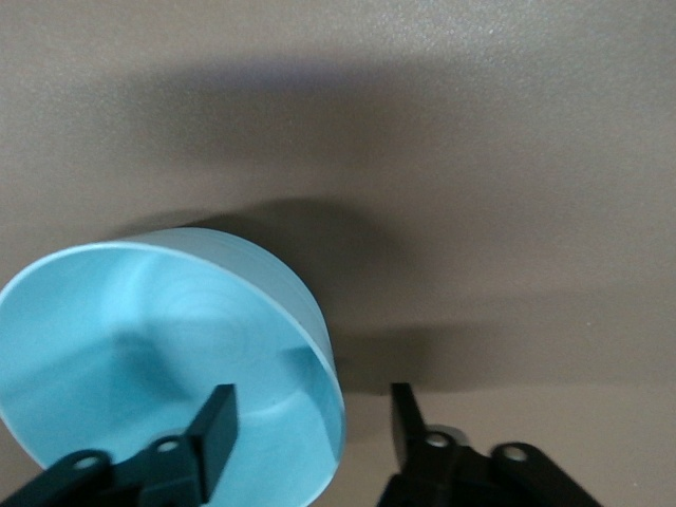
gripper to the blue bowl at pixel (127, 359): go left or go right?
Confirmed: left.
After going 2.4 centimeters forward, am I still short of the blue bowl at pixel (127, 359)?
no
